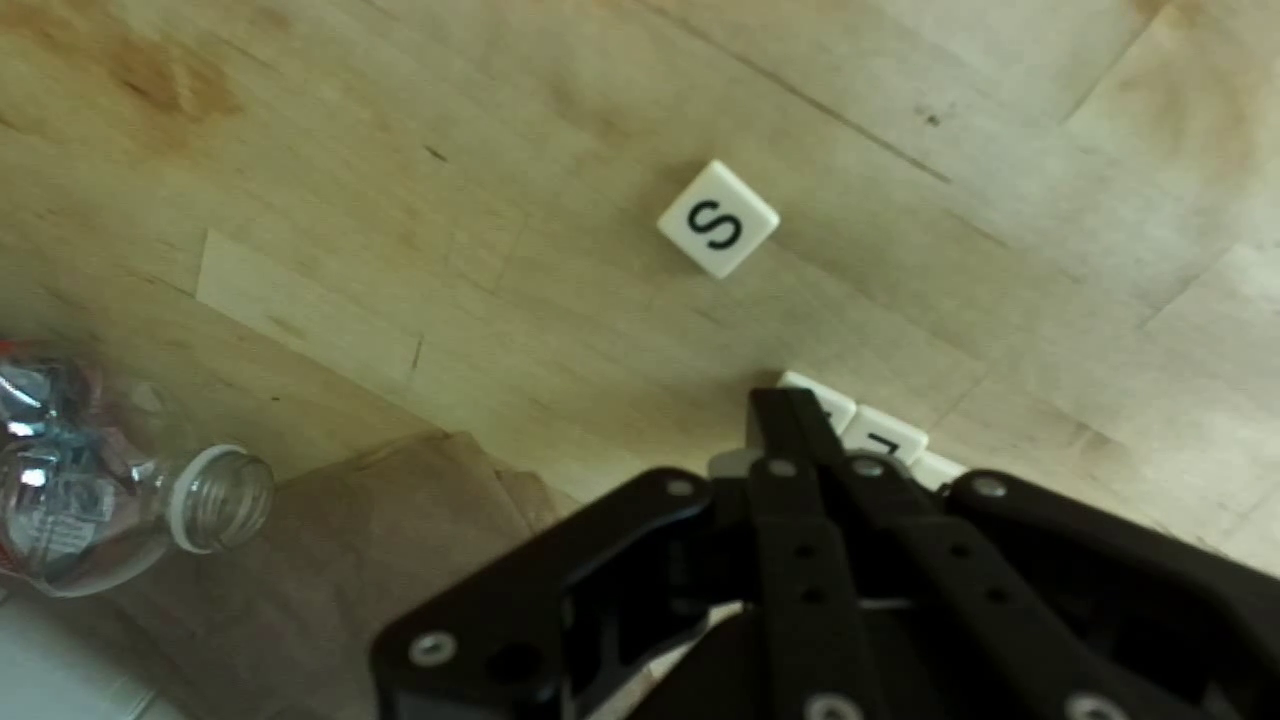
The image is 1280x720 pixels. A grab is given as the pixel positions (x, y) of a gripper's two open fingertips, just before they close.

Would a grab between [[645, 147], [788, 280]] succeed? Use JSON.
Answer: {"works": true}

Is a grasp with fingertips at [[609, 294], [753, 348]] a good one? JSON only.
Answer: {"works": false, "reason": "misses"}

